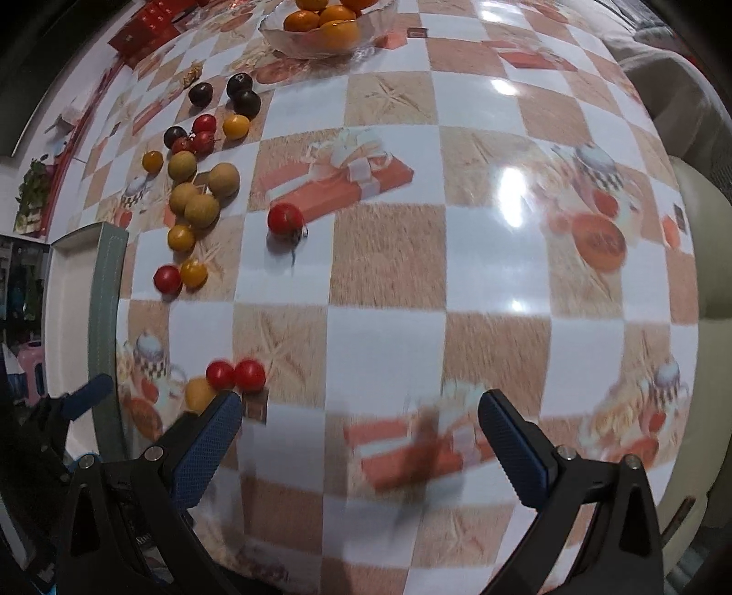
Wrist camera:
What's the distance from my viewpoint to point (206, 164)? 190mm
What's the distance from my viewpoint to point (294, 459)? 166mm
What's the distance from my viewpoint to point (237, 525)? 172mm
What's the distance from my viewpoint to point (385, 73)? 165mm
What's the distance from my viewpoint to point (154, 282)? 171mm
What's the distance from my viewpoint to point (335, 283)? 164mm
